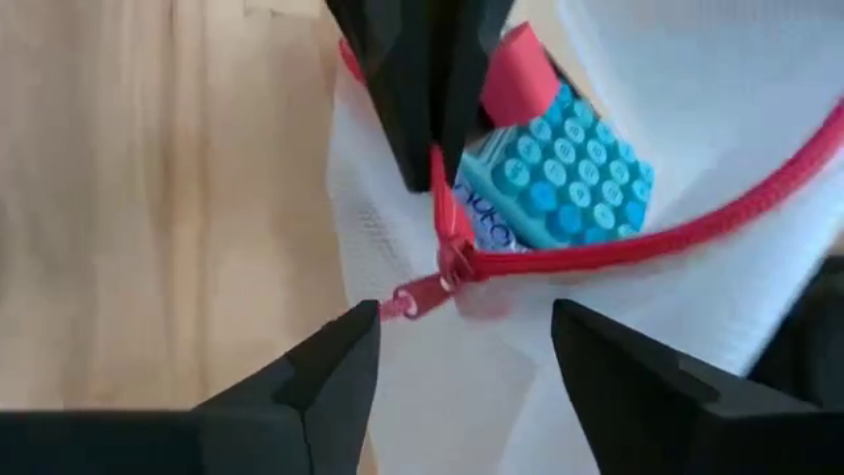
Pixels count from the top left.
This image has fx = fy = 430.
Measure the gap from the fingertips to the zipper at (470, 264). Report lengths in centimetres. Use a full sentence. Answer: The distance from the fingertips to the zipper at (470, 264) is 1.3 centimetres.
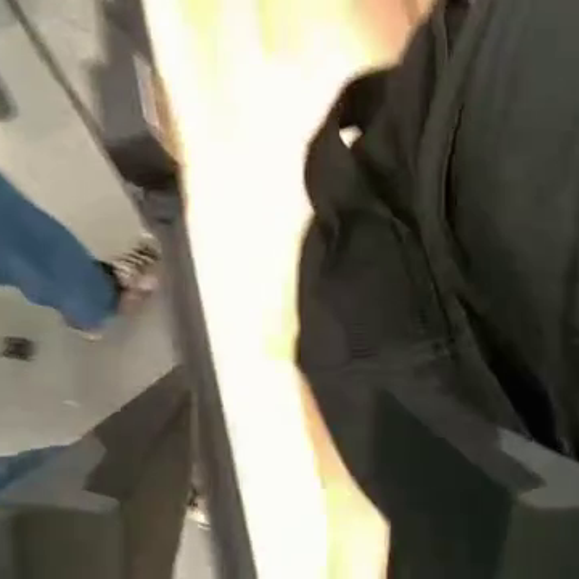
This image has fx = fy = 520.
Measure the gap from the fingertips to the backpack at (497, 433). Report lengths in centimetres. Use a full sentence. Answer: The distance from the fingertips to the backpack is 4.6 centimetres.
